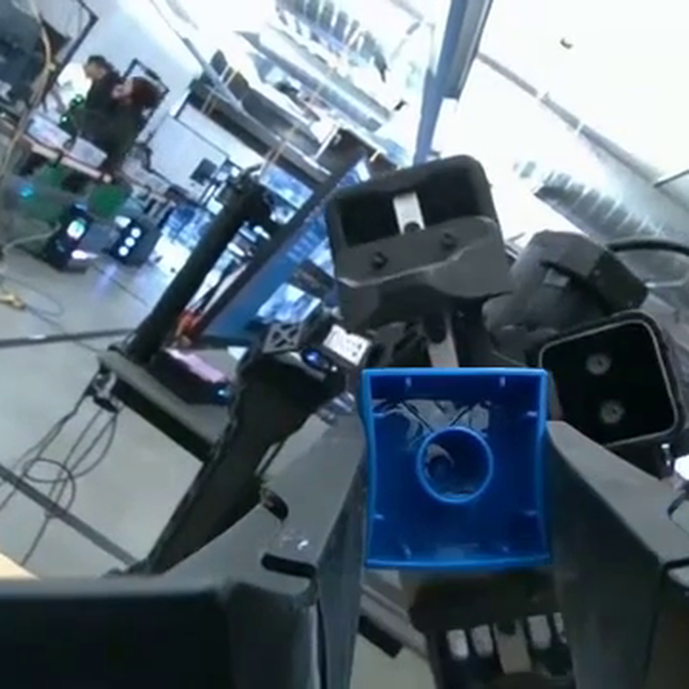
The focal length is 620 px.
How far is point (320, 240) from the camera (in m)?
1.151
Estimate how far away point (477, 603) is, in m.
0.193
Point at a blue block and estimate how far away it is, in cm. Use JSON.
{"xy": [452, 420], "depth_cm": 10.5}
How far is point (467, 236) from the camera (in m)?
0.212
